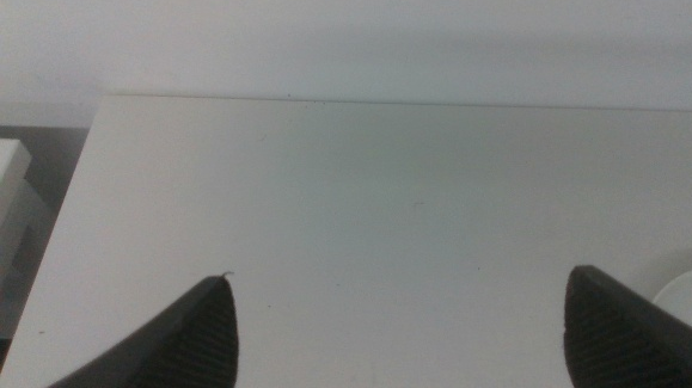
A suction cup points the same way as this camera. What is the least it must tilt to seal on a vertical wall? approx. 54 deg
